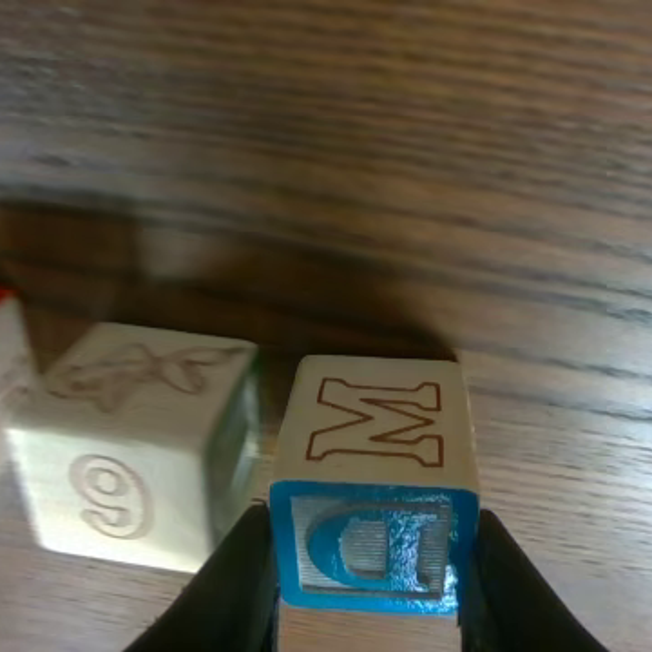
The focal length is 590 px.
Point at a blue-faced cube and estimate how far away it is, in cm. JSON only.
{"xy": [372, 489], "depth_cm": 7.9}
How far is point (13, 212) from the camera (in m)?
0.10
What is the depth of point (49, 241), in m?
0.10
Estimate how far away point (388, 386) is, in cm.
9.8
